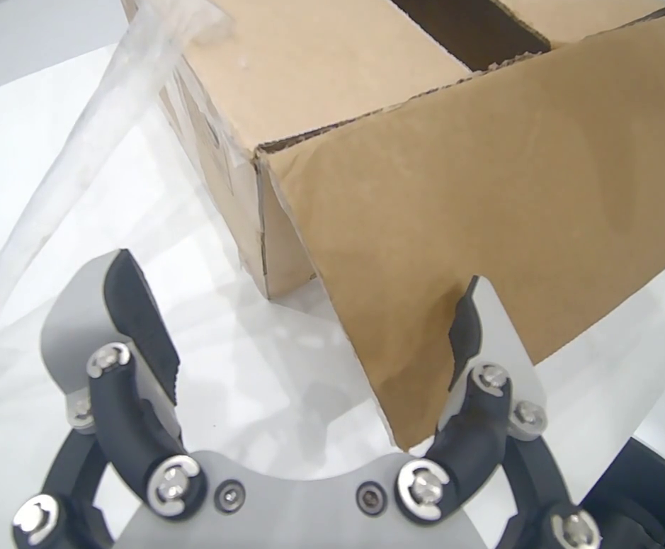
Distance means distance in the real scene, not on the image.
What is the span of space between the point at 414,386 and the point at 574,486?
19.8cm

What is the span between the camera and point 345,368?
0.25m

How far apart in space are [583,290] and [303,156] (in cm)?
14.8

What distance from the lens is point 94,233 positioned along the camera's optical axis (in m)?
0.26

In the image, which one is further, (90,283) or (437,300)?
(437,300)

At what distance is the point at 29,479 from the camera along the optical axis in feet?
0.63

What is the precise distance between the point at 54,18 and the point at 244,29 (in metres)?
1.78

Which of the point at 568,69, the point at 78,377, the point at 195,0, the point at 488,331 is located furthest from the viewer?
the point at 568,69

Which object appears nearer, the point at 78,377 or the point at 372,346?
the point at 78,377

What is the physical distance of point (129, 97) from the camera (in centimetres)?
14.1

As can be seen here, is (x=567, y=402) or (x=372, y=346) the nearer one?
(x=372, y=346)

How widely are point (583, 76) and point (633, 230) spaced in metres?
0.08

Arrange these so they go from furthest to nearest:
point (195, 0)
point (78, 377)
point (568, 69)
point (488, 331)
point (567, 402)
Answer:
point (567, 402) > point (568, 69) > point (195, 0) > point (488, 331) > point (78, 377)

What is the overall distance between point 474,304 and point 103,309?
110mm

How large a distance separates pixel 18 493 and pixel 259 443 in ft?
0.51

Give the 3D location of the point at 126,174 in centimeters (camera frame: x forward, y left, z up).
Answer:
(28.4, 18.7, 9.1)

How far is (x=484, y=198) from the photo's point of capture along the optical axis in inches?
5.46

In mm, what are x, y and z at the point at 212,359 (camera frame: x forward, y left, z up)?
(238, 85, -61)

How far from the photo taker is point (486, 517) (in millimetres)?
226

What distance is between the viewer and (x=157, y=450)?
0.06 m

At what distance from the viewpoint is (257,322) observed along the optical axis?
0.826 feet

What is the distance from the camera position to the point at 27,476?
7.57 inches

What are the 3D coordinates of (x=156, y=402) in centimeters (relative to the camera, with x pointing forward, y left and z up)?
(8.1, 4.4, -3.2)
